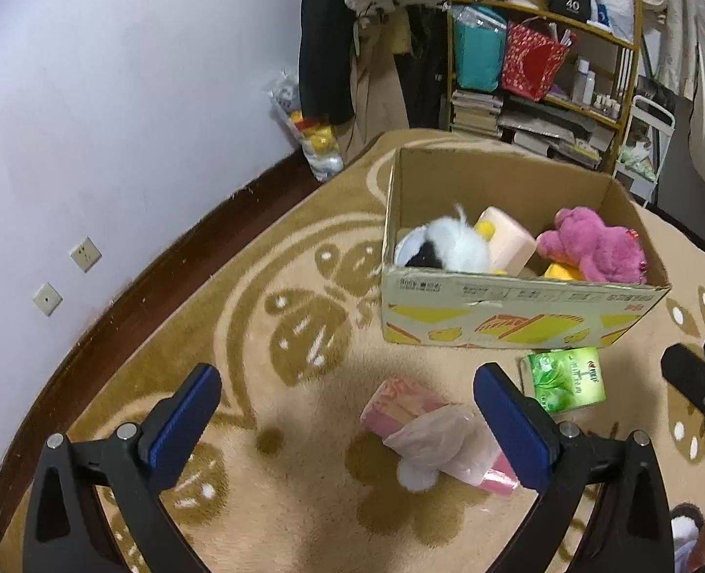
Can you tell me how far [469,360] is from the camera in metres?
0.247

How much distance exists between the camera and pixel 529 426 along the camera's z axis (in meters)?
0.067

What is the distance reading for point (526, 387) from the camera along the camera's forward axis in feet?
0.693

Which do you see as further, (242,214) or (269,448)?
(242,214)

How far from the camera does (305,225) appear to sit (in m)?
0.386

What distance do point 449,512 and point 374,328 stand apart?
0.174m

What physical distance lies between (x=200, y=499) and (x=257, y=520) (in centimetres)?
5.1

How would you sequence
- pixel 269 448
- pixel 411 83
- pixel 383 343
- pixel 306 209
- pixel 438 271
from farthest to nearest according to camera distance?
pixel 411 83, pixel 306 209, pixel 383 343, pixel 269 448, pixel 438 271

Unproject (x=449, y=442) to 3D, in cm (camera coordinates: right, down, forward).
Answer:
(6.7, 10.8, 18.1)

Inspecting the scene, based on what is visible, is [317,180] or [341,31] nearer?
[341,31]

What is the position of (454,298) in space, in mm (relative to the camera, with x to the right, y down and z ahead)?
(66, 8, 187)

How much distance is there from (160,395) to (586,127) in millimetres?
1380

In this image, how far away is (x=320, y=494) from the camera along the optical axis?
185 mm

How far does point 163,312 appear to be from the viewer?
909 mm

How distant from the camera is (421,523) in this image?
0.167m

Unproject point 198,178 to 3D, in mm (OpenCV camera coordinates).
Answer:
(-547, -383, 923)

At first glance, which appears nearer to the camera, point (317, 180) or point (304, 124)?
point (304, 124)

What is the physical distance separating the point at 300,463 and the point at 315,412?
46mm

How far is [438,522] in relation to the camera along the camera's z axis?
0.165 m

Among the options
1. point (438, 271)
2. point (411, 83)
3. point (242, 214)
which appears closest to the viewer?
point (438, 271)

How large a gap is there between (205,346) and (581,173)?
42.7 centimetres

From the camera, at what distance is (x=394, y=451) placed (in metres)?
0.206

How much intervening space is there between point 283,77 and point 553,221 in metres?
1.070
